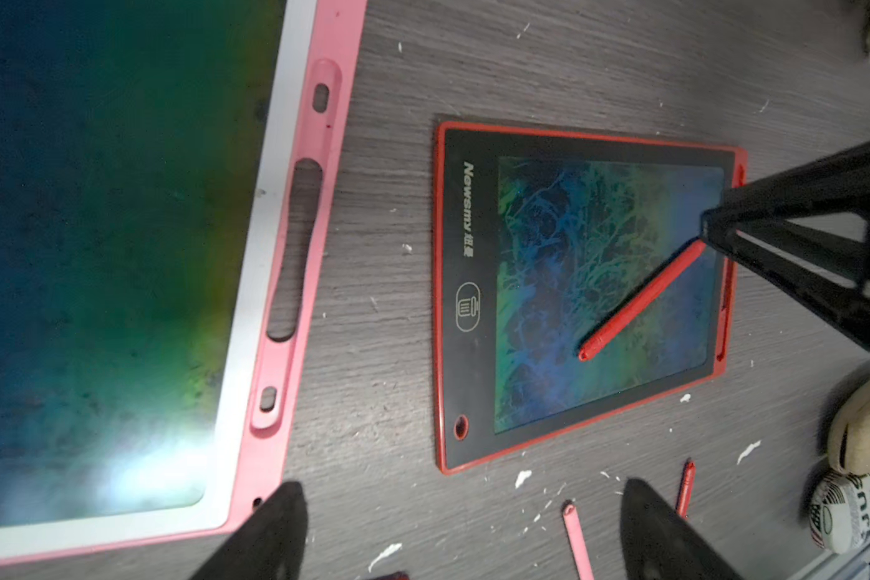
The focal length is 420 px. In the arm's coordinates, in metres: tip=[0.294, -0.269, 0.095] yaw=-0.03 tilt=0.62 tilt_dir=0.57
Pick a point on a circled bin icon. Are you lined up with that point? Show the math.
Circled bin icon: at (468, 305)
Spot straight below the gripper: (347, 386)
Error right in the image ≈ 0.053 m
Error up in the image ≈ 0.026 m
Image right, in the arm's axes = (cos(yaw), sin(yaw)) = (cos(-0.03), sin(-0.03)) = (1.000, -0.030)
Image up, in the arm's axes = (-sin(yaw), cos(yaw)) = (0.030, 1.000)
Move = error right * image right + error up * image up = 0.053 * (1.000, -0.030) + 0.026 * (0.030, 1.000) = (0.054, 0.024) m
New position = tip + move = (0.294, -0.269) + (0.054, 0.024) = (0.348, -0.245) m
Distance to move = sqrt(0.054^2 + 0.024^2) = 0.059 m
Lined up (within 0.02 m)? 0.059 >= 0.02, so no
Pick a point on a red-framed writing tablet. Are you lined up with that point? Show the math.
Red-framed writing tablet: at (559, 272)
Spot straight below the gripper: (347, 386)
Error right in the image ≈ 0.105 m
Error up in the image ≈ 0.035 m
Image right, in the arm's axes = (cos(yaw), sin(yaw)) = (cos(-0.03), sin(-0.03)) = (1.000, -0.030)
Image up, in the arm's axes = (-sin(yaw), cos(yaw)) = (0.030, 1.000)
Move = error right * image right + error up * image up = 0.105 * (1.000, -0.030) + 0.035 * (0.030, 1.000) = (0.106, 0.032) m
New position = tip + move = (0.294, -0.269) + (0.106, 0.032) = (0.400, -0.237) m
Distance to move = sqrt(0.106^2 + 0.032^2) = 0.111 m
Lined up (within 0.02 m)? 0.111 >= 0.02, so no
